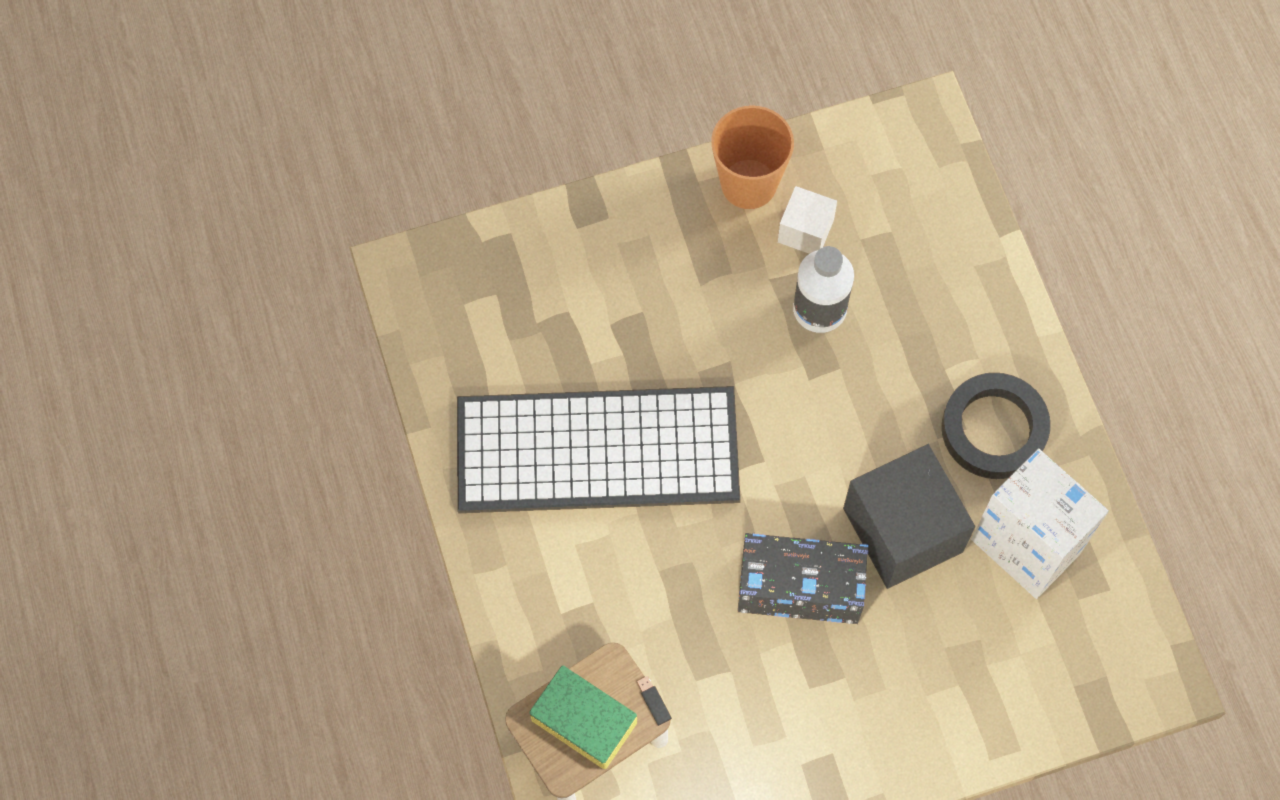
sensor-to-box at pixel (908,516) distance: 2.11m
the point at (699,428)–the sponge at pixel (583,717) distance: 0.37m
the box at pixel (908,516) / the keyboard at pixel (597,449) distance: 0.34m
